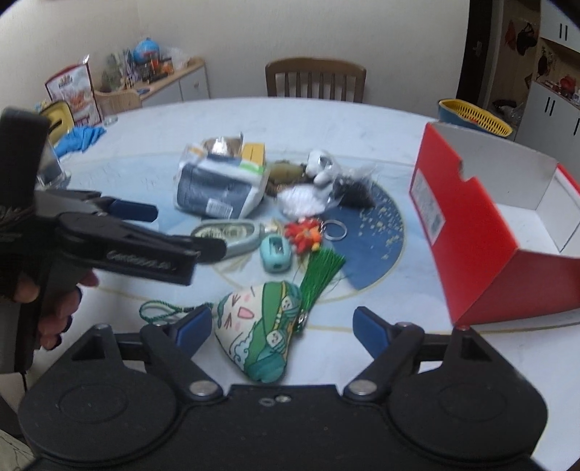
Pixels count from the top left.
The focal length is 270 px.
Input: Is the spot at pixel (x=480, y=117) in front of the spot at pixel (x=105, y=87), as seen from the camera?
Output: Yes
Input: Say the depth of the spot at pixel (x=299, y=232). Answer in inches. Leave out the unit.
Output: 11.2
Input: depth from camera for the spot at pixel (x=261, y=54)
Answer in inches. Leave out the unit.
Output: 41.6
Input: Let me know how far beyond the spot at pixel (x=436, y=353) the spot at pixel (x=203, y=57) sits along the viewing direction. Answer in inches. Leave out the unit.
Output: 39.2
